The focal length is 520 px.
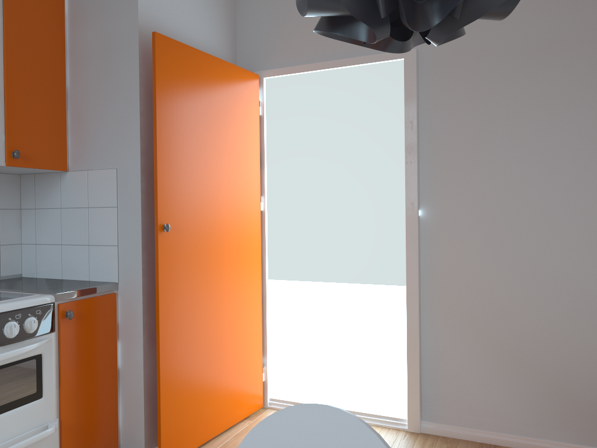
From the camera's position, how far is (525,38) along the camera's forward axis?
256 centimetres

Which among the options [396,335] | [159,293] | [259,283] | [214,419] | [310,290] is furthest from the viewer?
[310,290]

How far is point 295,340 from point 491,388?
6820mm

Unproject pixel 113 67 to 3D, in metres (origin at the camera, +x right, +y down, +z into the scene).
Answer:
(-0.81, -0.72, 2.49)

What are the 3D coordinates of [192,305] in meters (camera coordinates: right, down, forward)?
(-0.45, 0.43, 2.58)

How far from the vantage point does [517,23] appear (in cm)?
257

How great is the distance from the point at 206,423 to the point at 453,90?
2151 millimetres

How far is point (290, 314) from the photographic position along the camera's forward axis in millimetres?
11650

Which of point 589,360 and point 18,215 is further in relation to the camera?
point 18,215

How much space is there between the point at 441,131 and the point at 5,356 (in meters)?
2.25

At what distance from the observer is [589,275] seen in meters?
2.45

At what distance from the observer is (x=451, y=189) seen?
2.71 m

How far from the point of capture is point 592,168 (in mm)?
2442

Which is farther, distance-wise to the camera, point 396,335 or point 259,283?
point 396,335

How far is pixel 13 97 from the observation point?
2.33 m

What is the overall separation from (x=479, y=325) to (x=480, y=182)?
29.1 inches

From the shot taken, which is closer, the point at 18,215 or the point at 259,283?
the point at 18,215

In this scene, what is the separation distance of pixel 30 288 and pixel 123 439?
853mm

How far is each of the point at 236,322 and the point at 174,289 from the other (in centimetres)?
57

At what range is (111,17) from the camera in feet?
8.18

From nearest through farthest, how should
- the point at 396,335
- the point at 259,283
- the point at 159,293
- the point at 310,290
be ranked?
the point at 159,293
the point at 259,283
the point at 396,335
the point at 310,290

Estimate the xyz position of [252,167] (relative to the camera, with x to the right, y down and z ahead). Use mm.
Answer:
(-179, -299, 3056)

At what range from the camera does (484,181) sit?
8.68ft
